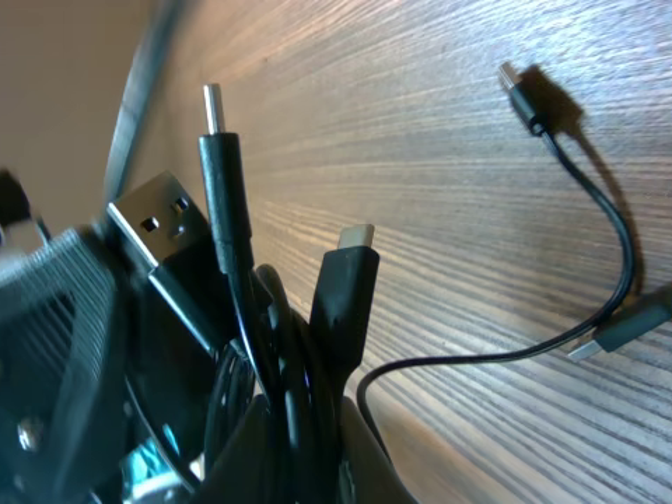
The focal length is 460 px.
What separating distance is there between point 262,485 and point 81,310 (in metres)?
0.062

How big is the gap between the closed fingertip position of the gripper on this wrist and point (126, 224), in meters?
0.056

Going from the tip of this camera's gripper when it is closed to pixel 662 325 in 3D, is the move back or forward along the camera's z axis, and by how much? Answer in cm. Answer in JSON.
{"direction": "forward", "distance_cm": 6.0}

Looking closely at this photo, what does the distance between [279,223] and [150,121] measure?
1.593 feet

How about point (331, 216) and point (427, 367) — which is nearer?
point (427, 367)

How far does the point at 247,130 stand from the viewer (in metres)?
0.455

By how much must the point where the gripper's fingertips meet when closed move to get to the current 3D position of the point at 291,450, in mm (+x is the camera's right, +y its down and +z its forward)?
(-2, 0, -16)

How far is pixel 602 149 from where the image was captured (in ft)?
0.527

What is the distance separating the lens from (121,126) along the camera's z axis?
74.8 cm

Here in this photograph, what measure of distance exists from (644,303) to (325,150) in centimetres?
22.1

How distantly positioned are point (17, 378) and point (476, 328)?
0.191 meters

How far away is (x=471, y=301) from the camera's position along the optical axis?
22.9 centimetres

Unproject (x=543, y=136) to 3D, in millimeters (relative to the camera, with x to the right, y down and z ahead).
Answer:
(79, -44, 177)

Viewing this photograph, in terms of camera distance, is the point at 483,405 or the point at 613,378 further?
the point at 483,405

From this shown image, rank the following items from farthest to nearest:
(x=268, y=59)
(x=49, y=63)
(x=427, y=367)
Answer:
(x=49, y=63) → (x=268, y=59) → (x=427, y=367)

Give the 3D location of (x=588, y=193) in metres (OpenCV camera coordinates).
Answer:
(0.090, -0.021, 0.167)

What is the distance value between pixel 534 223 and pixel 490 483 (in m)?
0.141

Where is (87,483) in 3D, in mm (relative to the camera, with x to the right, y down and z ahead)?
(-67, 63, 118)

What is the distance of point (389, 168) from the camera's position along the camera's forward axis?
26.5 cm

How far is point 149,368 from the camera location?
0.392ft

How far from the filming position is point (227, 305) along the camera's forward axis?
0.312ft

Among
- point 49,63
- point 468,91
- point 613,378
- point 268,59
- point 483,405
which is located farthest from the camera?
point 49,63

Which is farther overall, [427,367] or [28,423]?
[427,367]

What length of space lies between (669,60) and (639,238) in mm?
55

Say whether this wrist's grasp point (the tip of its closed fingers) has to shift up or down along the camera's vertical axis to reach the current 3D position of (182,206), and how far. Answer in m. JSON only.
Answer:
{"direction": "up", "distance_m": 0.045}

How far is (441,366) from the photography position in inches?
10.15

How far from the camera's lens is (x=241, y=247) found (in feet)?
0.287
